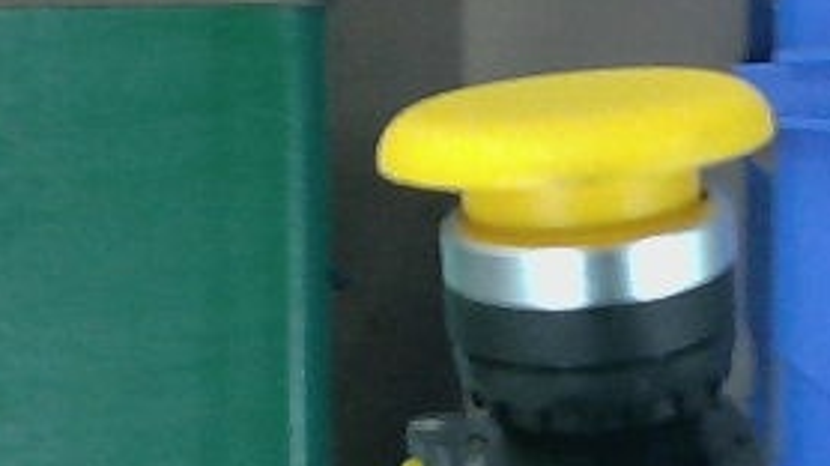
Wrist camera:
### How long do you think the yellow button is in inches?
1.5

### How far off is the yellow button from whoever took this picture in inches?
5.1

